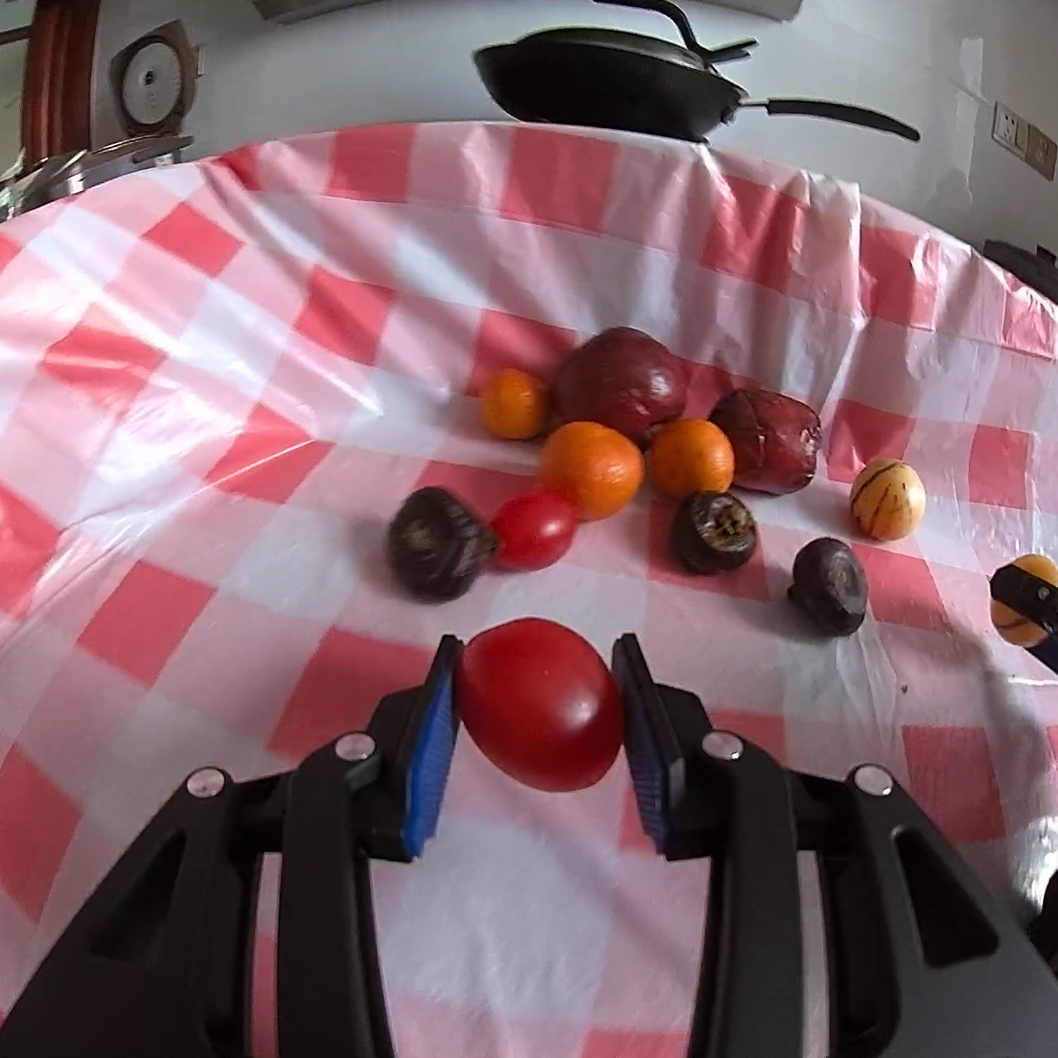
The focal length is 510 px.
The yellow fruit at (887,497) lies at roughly 8.8 in from the camera.
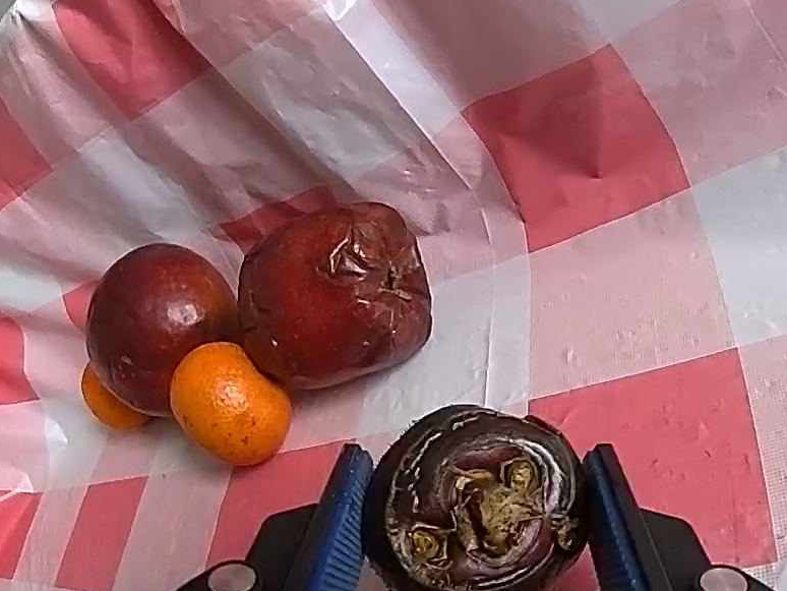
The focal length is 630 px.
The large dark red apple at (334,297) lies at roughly 6.7 in from the camera.
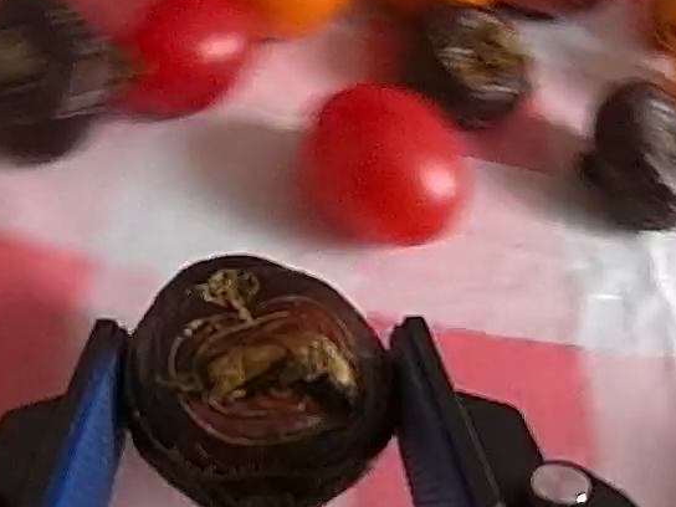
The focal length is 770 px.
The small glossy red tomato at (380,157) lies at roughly 6.3 in from the camera.
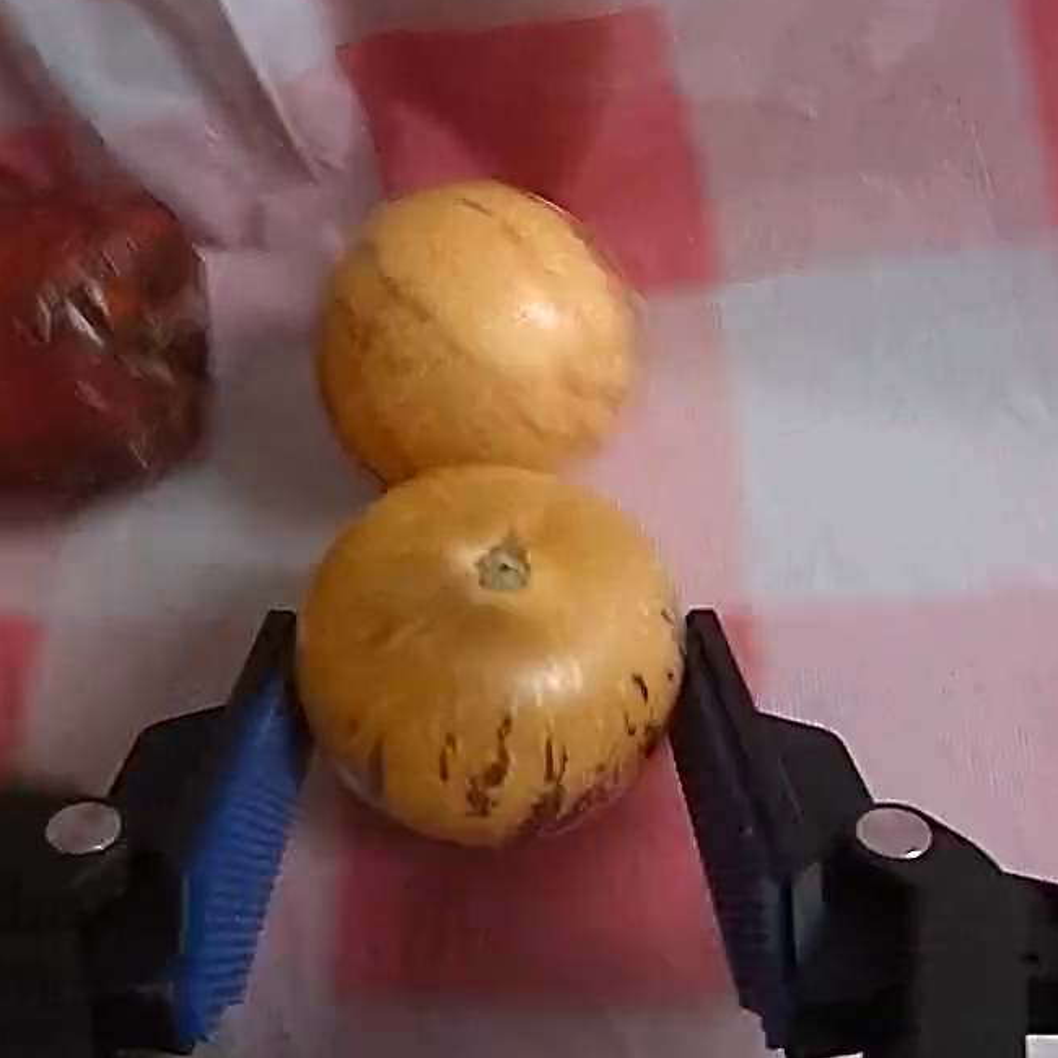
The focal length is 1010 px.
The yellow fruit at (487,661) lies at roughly 3.8 in from the camera.
